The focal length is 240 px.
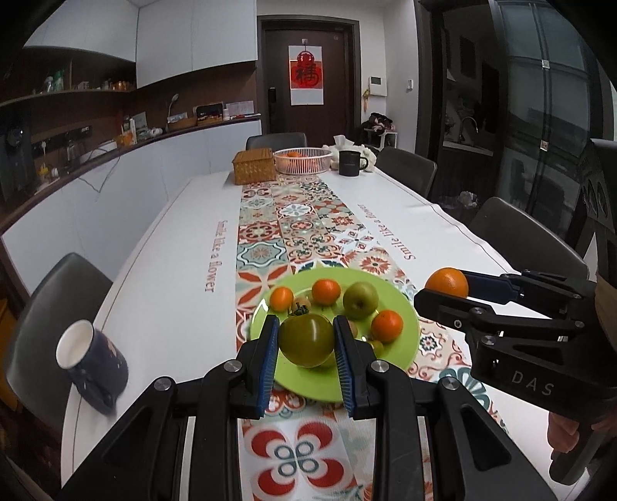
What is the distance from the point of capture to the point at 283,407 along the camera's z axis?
224mm

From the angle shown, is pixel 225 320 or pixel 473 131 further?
pixel 473 131

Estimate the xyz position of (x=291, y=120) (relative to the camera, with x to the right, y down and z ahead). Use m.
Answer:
(-0.145, -1.416, 2.072)

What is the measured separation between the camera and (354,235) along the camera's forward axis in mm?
511

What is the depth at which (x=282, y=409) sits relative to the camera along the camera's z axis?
0.727 ft

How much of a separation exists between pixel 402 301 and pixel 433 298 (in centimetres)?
20.9

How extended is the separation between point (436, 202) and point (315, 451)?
7.588ft

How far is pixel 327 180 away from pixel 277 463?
850mm

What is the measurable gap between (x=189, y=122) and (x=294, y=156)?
1.315 metres

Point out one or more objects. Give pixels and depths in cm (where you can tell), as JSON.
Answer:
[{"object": "round lime-green plate", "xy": [403, 349], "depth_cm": 25.8}, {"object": "green apple", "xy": [361, 300], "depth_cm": 29.6}, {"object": "dark blue mug", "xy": [91, 364]}, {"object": "dried stem", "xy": [299, 311]}, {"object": "tabletop", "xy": [170, 278], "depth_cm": 41.2}, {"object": "patterned table runner", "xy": [305, 220], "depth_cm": 57.6}]

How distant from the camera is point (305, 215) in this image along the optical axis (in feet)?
1.982

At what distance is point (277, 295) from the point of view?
0.315 metres

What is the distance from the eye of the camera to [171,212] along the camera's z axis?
68.5cm

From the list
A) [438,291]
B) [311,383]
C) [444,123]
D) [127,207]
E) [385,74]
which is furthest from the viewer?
[385,74]

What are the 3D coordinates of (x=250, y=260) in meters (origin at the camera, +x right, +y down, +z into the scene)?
(-0.106, -0.003, 0.448)

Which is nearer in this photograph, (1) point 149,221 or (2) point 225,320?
(2) point 225,320

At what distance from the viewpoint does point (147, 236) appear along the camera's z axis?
56.1cm

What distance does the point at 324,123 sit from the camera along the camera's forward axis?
215.4 cm
